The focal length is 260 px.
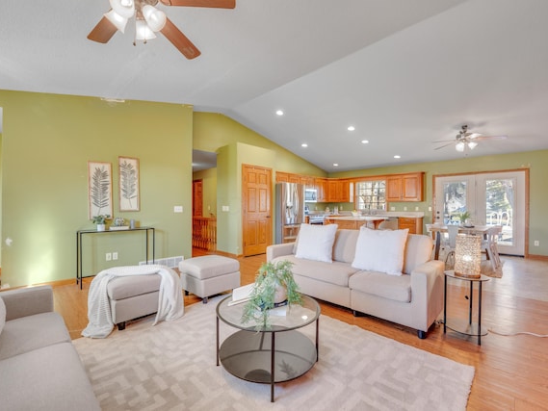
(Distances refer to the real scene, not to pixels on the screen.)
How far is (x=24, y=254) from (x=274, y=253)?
11.7ft

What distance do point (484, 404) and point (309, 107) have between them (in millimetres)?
4774

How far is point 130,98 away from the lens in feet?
14.1

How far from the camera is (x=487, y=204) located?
645cm

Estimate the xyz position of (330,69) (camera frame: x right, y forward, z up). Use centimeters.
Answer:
(84, 389, 203)

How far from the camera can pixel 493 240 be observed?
5006 millimetres

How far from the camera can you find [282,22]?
8.25ft

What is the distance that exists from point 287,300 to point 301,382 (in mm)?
533

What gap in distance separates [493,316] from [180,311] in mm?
3400

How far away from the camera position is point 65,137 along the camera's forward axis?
3.93 meters

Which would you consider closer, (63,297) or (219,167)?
(63,297)

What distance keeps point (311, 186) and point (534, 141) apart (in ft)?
16.9

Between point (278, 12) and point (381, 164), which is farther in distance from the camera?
point (381, 164)

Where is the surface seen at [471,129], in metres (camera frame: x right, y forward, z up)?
(3.79, 5.04, 1.46)

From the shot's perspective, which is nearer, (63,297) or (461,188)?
(63,297)

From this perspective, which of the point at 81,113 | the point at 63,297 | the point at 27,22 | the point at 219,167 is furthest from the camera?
the point at 219,167

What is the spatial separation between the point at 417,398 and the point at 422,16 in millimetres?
3306

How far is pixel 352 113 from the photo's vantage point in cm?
510

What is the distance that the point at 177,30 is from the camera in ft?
6.65

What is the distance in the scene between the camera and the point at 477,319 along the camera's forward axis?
2.76m

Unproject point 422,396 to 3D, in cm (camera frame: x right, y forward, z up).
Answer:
(94, 165, -121)

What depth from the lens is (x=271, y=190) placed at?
6726 mm

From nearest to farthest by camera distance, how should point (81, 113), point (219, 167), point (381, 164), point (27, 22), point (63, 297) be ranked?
point (27, 22)
point (63, 297)
point (81, 113)
point (219, 167)
point (381, 164)
